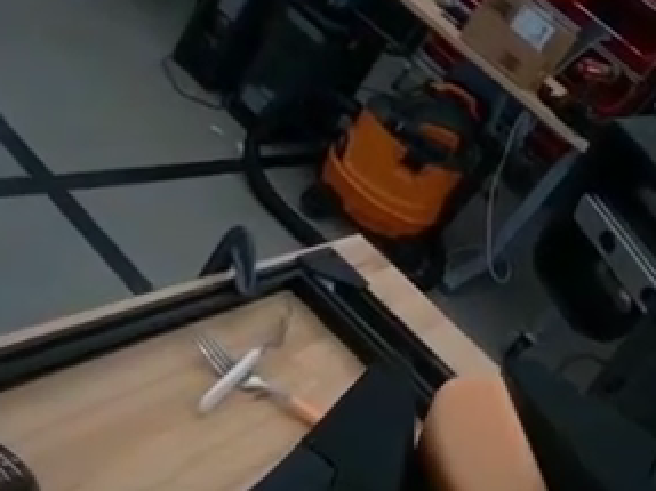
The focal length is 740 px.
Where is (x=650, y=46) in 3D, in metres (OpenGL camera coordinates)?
(1.599, 0.986, -3.545)

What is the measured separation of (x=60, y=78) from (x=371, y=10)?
131.5 cm

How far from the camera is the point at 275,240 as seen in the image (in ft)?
8.301

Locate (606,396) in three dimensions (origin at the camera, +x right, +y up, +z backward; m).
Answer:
(0.057, -0.031, -0.145)

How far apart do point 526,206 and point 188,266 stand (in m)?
1.500

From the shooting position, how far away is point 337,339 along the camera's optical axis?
706 mm

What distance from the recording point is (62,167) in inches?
87.38

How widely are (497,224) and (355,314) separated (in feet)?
8.994

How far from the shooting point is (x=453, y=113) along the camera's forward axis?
272.7 centimetres

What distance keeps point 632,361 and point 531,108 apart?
261.1 centimetres

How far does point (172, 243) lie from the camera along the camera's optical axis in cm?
221.8

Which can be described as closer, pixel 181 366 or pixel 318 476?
pixel 318 476

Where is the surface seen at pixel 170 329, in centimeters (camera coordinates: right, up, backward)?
(-12.2, -6.7, -59.4)

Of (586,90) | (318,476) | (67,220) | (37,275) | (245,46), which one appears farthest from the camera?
(245,46)

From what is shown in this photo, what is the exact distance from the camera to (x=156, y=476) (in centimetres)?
48.4

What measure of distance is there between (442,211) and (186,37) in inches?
53.23

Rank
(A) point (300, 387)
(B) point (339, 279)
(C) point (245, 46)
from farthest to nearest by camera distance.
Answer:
1. (C) point (245, 46)
2. (B) point (339, 279)
3. (A) point (300, 387)

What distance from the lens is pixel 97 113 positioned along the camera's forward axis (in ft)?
8.427

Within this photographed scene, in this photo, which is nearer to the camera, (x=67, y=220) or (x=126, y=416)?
(x=126, y=416)

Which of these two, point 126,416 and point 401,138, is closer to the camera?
point 126,416

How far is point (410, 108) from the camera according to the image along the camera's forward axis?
271.7 centimetres

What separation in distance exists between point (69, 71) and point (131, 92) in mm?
223

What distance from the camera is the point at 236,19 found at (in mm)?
3058
